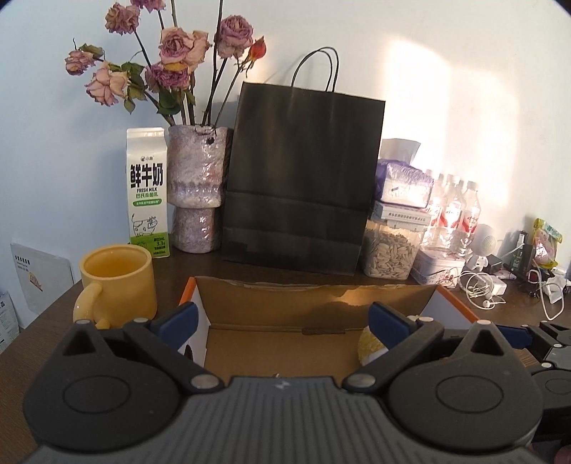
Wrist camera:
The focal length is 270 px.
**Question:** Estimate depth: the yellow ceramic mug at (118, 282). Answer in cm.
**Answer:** 24.3 centimeters.

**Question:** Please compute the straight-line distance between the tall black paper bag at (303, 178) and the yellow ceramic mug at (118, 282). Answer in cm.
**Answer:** 33.2 centimeters.

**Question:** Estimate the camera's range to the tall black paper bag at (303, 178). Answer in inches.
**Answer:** 17.7 inches.

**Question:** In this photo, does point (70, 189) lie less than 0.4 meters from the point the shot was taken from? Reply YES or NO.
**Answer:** NO.

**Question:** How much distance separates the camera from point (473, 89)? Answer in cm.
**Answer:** 45.6 centimeters.

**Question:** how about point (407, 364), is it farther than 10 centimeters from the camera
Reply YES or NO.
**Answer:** NO.

